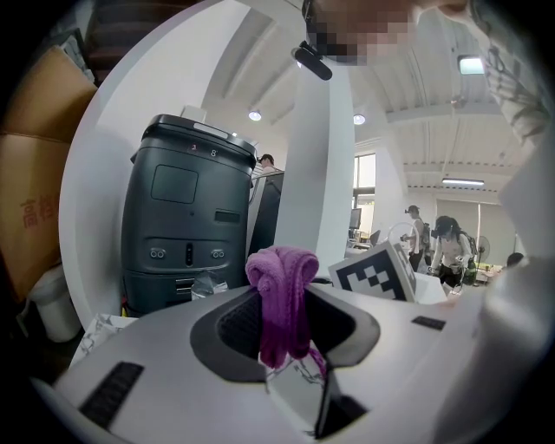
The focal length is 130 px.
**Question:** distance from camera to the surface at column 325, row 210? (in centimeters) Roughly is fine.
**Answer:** Around 40 cm.

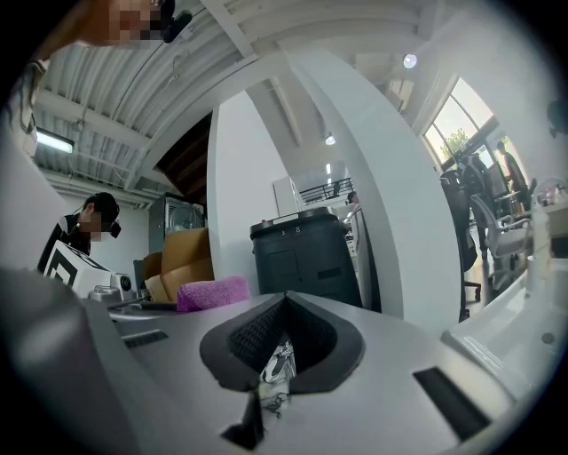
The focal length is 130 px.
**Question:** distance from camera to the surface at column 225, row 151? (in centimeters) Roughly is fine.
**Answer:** Around 97 cm.

